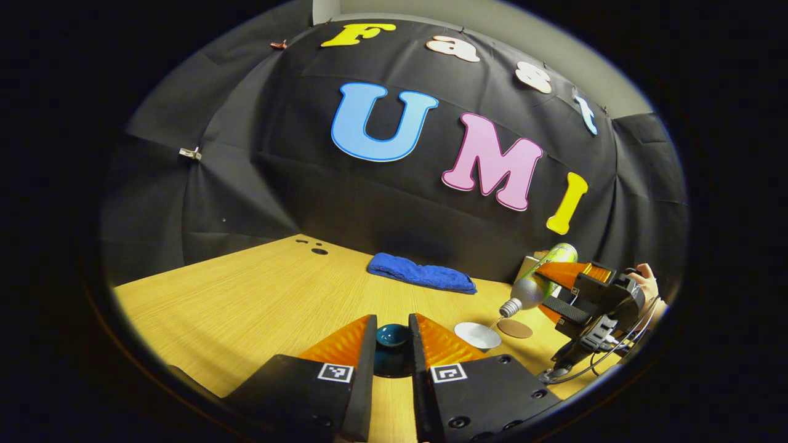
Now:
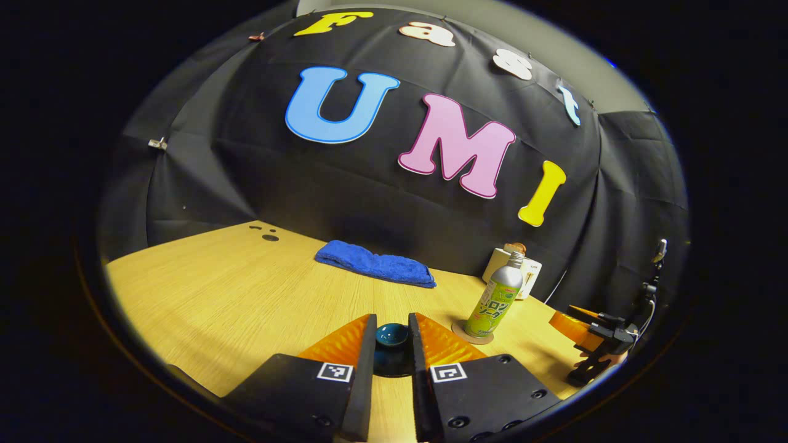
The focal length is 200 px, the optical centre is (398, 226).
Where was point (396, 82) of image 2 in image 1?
[435, 102]
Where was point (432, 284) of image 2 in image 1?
[474, 291]
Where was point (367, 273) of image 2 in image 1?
[417, 282]
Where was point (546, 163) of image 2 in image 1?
[570, 175]
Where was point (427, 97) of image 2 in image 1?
[464, 117]
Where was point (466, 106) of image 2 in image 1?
[498, 124]
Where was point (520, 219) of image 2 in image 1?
[548, 229]
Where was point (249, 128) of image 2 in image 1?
[290, 143]
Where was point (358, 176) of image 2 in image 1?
[404, 192]
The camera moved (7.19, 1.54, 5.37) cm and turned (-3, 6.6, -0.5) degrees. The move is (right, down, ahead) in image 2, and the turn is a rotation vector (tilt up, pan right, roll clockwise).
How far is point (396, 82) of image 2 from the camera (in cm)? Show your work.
Match in image 1: (435, 102)
Lens distortion: too large to triangulate
Estimated depth ≈ 49.9 cm
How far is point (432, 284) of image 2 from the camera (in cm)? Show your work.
Match in image 1: (474, 291)
Lens distortion: too large to triangulate
Estimated depth ≈ 55.2 cm
